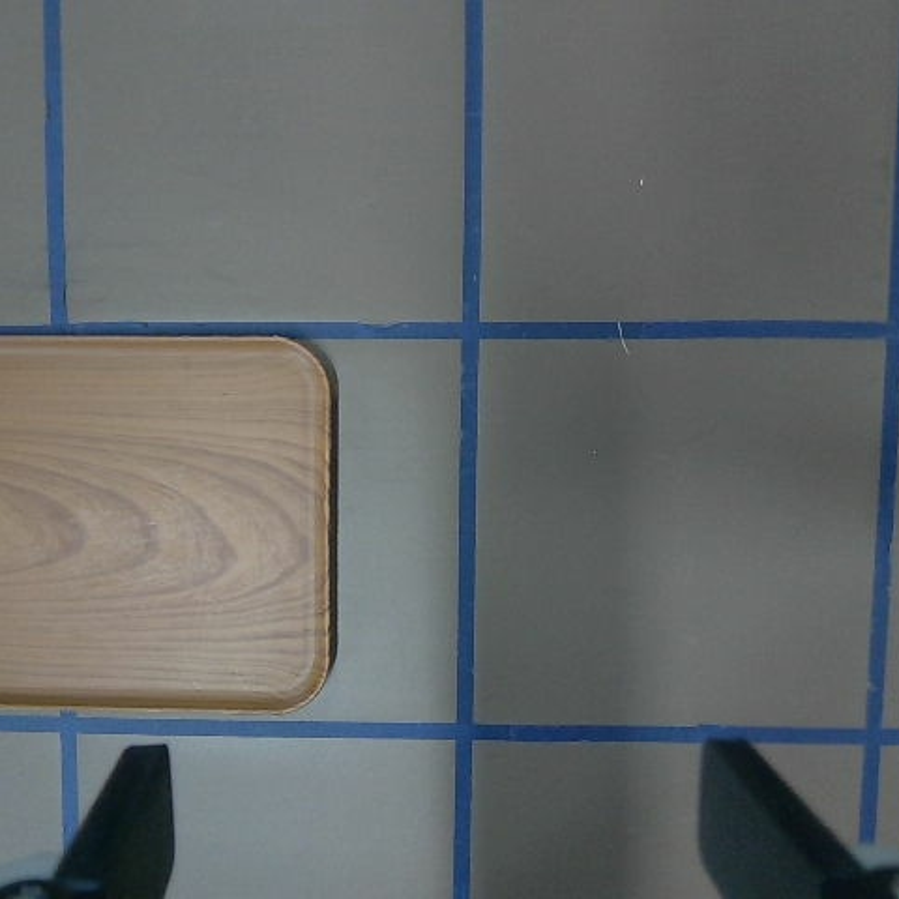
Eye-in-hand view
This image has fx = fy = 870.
Operator: How much lateral travel brings the tool tip in line with the wooden tray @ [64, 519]? I need it in mm. Count right as positive.
Robot: -195
Operator: How far must I push the gripper forward so the fingertips line up with the wooden tray? I need it in mm.
Robot: 361
